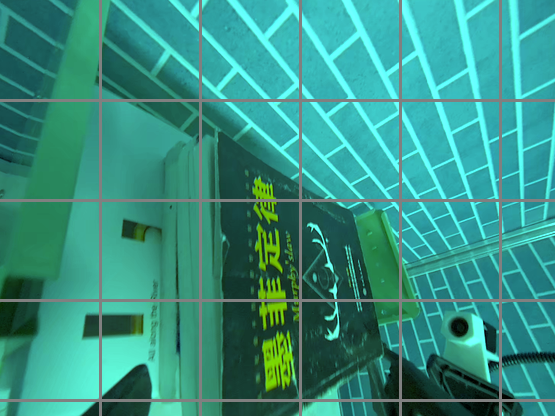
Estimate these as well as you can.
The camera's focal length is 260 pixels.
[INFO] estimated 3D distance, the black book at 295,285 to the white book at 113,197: 5.0 inches
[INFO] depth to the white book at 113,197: 5.9 inches
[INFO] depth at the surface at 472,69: 13.0 inches
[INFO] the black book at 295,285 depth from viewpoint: 7.1 inches
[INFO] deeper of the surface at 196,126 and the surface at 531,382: the surface at 531,382
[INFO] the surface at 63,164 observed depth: 3.7 inches
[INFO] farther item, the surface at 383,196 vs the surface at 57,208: the surface at 383,196
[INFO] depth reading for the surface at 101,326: 4.7 inches
